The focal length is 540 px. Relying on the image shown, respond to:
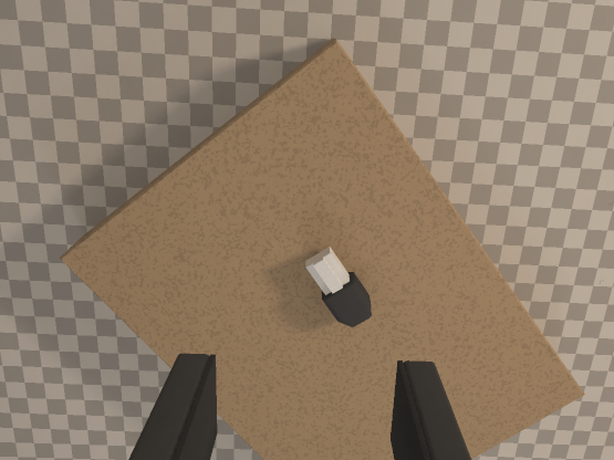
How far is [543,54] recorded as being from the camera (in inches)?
8.78

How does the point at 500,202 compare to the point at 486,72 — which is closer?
the point at 486,72

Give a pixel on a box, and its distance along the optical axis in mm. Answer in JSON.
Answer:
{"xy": [264, 304], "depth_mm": 232}

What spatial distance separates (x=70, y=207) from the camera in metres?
0.247

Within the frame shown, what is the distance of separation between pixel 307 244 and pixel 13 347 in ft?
0.534

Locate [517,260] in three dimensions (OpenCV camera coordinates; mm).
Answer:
(100, 15, 256)

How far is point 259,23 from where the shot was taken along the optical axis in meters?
0.219

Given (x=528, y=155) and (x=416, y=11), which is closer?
(x=416, y=11)

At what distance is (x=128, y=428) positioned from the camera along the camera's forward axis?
29.0 centimetres

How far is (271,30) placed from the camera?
0.721 feet

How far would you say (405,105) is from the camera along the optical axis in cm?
23.0

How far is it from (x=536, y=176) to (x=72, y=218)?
0.692 feet

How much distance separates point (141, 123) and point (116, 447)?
0.177 m

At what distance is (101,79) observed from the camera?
8.93 inches

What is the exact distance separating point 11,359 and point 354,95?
0.215 meters

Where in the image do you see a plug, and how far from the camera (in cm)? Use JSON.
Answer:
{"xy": [340, 289], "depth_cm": 21.6}

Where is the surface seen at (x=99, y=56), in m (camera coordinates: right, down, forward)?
(-0.085, -0.071, 0.224)

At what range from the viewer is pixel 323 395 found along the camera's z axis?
0.248 meters
